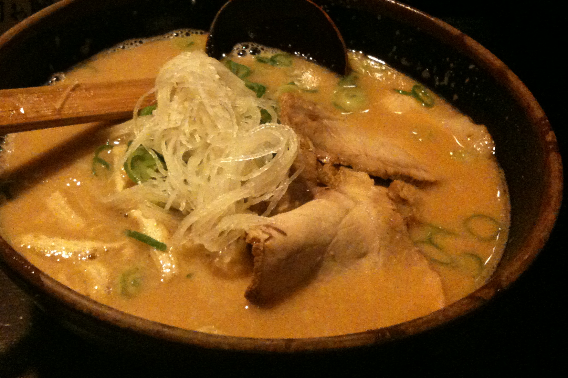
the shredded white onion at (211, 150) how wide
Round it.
6cm
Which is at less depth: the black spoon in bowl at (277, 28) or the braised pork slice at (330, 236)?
the braised pork slice
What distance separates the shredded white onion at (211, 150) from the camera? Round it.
25cm
